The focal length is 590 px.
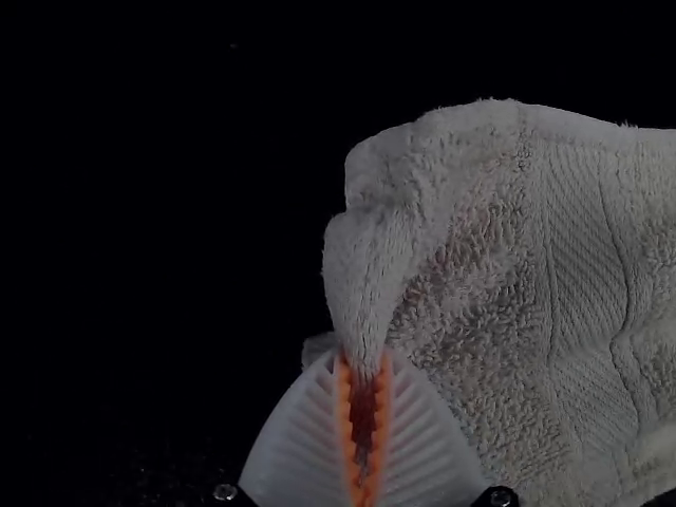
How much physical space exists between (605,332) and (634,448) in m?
0.040

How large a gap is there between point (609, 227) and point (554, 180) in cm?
2.3

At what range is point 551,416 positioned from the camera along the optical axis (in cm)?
15.7

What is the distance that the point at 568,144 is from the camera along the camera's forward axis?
15.9 centimetres

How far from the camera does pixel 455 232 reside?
0.499 ft

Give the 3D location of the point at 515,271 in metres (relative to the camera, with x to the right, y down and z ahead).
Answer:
(0.041, 0.002, 0.158)

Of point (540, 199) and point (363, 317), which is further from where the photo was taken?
point (540, 199)

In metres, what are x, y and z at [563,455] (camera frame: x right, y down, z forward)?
(0.058, 0.057, 0.156)

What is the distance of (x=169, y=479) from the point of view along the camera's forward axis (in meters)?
0.174

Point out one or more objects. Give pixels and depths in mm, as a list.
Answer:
- towel [486,255]: 155 mm

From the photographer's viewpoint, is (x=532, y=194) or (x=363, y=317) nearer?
(x=363, y=317)

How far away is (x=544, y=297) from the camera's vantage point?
0.159 m

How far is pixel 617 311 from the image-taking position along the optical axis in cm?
16.2

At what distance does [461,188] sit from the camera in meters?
0.151

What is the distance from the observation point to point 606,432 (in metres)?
0.159

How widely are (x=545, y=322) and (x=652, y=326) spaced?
0.130ft
